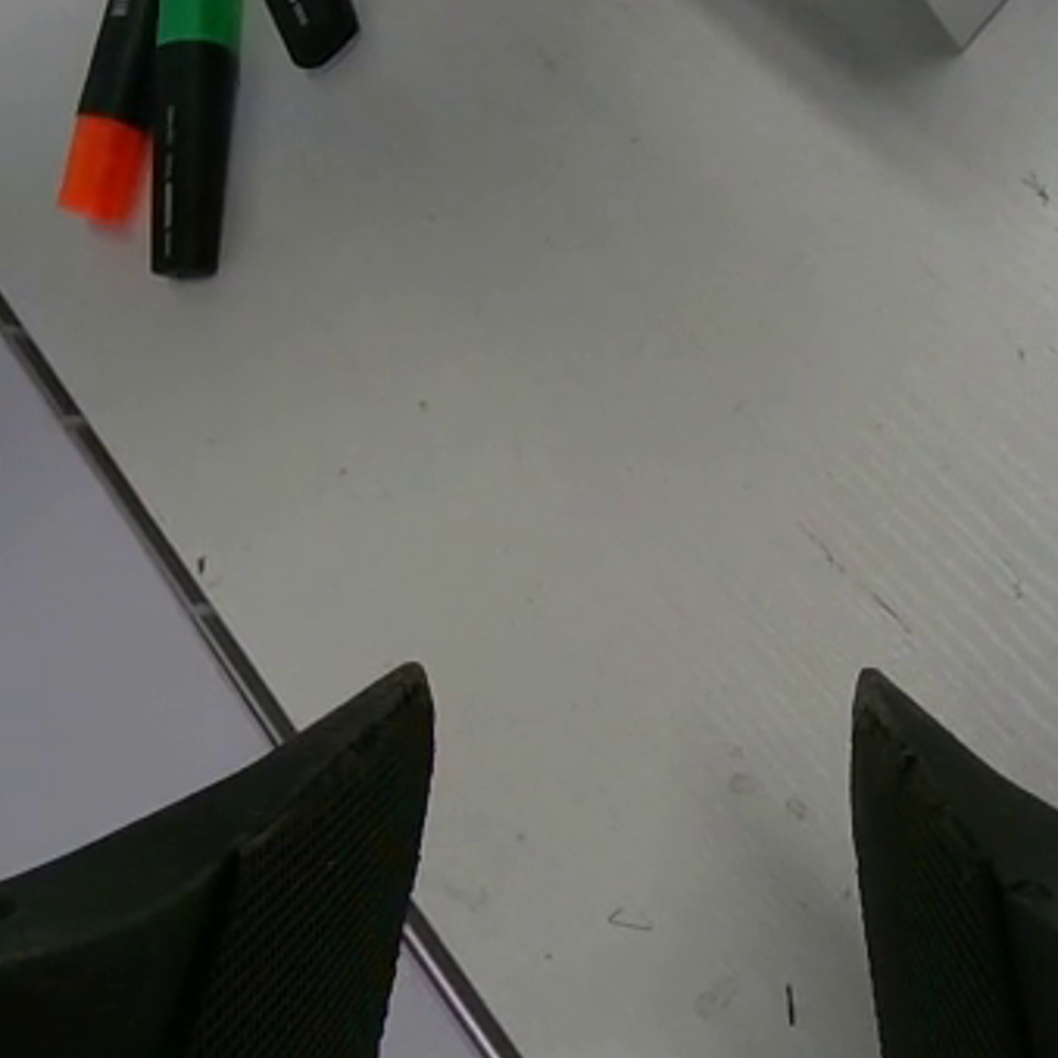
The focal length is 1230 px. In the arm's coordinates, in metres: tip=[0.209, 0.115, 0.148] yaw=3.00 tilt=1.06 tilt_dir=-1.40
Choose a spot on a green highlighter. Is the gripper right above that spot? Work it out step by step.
Green highlighter: pixel (201, 10)
Spot straight below the gripper: (962, 687)
Gap right in the picture ≈ -0.238 m
Gap up in the picture ≈ 0.211 m
Picture right, in the arm's axes = (cos(yaw), sin(yaw)) = (cos(3.00), sin(3.00)) = (-0.990, 0.141)
Picture up, in the arm's axes = (-sin(yaw), cos(yaw)) = (-0.141, -0.990)
Move = gap right * picture right + gap up * picture up = -0.238 * (-0.990, 0.141) + 0.211 * (-0.141, -0.990) = (0.206, -0.242) m
New position = tip + move = (0.209, 0.115) + (0.206, -0.242) = (0.415, -0.127) m
Distance to move = sqrt(0.206^2 + (-0.242)^2) = 0.318 m
Lined up (within 0.02 m)? 0.318 >= 0.02, so no
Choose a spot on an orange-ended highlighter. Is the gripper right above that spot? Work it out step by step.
Orange-ended highlighter: pixel (110, 135)
Spot straight below the gripper: (962, 687)
Gap right in the picture ≈ -0.281 m
Gap up in the picture ≈ 0.179 m
Picture right, in the arm's axes = (cos(yaw), sin(yaw)) = (cos(3.00), sin(3.00)) = (-0.990, 0.141)
Picture up, in the arm's axes = (-sin(yaw), cos(yaw)) = (-0.141, -0.990)
Move = gap right * picture right + gap up * picture up = -0.281 * (-0.990, 0.141) + 0.179 * (-0.141, -0.990) = (0.253, -0.217) m
New position = tip + move = (0.209, 0.115) + (0.253, -0.217) = (0.462, -0.102) m
Distance to move = sqrt(0.253^2 + (-0.217)^2) = 0.333 m
Lined up (within 0.02 m)? 0.333 >= 0.02, so no
